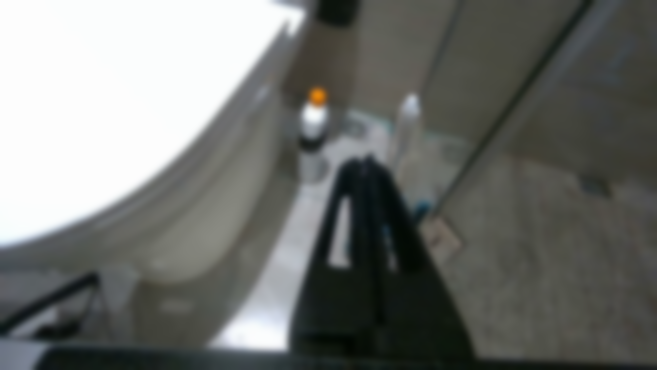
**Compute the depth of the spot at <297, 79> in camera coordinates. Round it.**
Roughly 105 cm.

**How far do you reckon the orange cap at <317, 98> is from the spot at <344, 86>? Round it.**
Around 34 cm.

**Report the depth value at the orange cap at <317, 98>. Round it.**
Approximately 71 cm.

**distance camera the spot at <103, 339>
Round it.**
Approximately 63 cm.

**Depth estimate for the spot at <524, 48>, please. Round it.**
Its depth is about 78 cm.

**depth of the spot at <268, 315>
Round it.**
70 cm or so.

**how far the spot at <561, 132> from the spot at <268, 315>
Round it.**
Close to 92 cm.

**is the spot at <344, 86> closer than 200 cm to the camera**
yep

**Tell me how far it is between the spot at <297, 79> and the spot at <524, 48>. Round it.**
My estimate is 62 cm.

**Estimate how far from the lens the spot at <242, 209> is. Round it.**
It's about 77 cm away.

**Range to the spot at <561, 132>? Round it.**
The spot at <561, 132> sits about 93 cm away.

